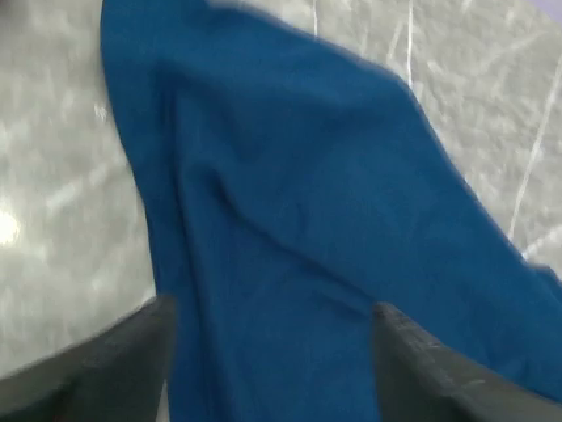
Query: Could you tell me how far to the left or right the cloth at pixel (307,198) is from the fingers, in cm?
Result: right by 1.5 centimetres
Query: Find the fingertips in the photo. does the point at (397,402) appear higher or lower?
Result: lower
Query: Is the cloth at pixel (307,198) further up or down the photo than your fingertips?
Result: up
